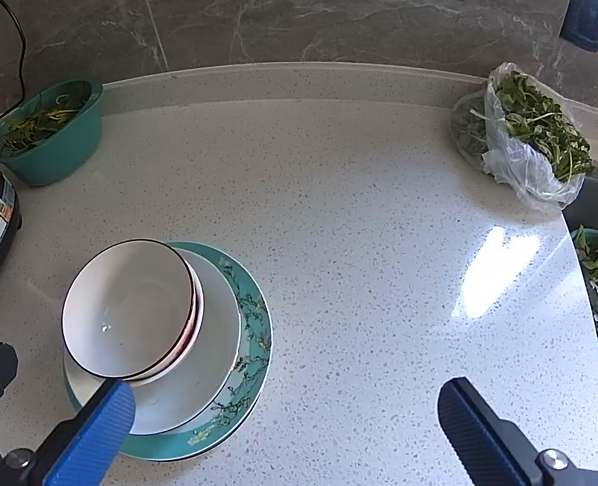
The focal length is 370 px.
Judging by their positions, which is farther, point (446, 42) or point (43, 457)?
point (446, 42)

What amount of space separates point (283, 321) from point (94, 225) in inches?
11.11

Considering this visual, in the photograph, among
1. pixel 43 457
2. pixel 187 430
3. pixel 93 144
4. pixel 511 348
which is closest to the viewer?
pixel 43 457

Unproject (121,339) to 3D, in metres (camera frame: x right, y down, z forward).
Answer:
(-0.144, 0.076, 0.269)

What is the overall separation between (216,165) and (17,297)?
0.322 metres

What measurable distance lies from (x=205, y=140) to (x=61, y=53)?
315 millimetres

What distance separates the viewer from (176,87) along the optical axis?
1.734 ft

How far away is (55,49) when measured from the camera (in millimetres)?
454

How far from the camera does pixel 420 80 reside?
0.495 metres

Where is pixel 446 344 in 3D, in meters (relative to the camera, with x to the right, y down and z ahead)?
(0.145, 0.097, 0.333)

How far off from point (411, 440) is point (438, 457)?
0.105 ft

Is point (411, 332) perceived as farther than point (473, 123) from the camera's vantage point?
No

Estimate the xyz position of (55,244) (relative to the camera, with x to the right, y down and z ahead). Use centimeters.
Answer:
(-32.5, -0.5, 41.9)

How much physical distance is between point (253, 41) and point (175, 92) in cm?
15.2

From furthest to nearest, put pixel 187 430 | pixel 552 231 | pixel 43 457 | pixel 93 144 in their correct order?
pixel 93 144 → pixel 552 231 → pixel 187 430 → pixel 43 457

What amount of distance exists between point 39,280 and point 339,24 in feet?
1.728

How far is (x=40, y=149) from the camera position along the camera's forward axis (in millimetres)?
403

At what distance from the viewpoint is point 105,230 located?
0.425m

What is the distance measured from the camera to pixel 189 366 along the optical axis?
0.253 metres

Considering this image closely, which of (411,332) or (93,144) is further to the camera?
(93,144)

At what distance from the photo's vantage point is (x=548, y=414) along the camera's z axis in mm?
277

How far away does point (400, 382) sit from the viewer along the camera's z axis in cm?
31.6

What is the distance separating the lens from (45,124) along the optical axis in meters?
0.445
